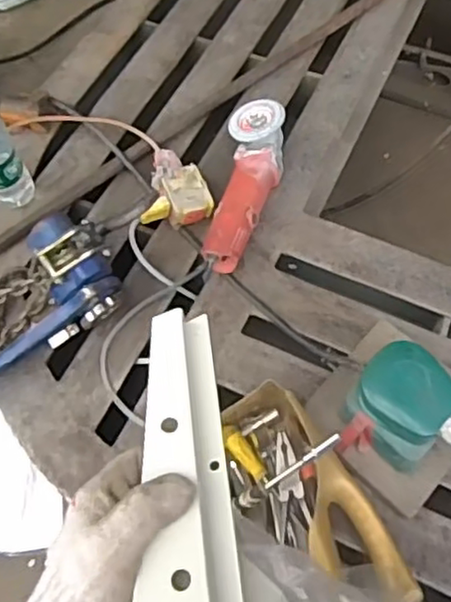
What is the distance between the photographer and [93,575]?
39.7cm

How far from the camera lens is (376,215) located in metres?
1.521

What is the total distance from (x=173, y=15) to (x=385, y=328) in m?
0.773

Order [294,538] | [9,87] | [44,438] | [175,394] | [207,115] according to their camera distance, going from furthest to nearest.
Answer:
[9,87], [207,115], [44,438], [294,538], [175,394]

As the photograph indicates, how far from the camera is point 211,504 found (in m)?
0.448

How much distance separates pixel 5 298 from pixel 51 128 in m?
0.344

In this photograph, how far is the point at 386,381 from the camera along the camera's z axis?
0.757m

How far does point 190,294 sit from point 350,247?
0.254 m

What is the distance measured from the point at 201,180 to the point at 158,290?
0.603 feet

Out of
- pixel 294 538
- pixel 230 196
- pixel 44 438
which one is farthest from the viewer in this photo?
pixel 230 196

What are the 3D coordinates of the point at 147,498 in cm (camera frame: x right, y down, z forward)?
(-4.6, 11.7, 41.3)

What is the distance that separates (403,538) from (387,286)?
0.343 metres

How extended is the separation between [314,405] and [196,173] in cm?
39.9

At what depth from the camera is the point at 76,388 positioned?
927mm

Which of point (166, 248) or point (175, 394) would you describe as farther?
point (166, 248)

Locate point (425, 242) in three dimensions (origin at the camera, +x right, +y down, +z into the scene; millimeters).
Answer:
(479, -140, 1547)

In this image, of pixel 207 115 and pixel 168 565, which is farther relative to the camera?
pixel 207 115

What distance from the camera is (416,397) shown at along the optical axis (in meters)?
0.738

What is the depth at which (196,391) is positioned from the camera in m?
0.489

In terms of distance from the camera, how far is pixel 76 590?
0.399 m

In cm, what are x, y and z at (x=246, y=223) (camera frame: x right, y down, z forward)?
(3.2, -11.5, 96.5)

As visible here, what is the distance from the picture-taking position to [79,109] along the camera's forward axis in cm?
114.5

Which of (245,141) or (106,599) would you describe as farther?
(245,141)
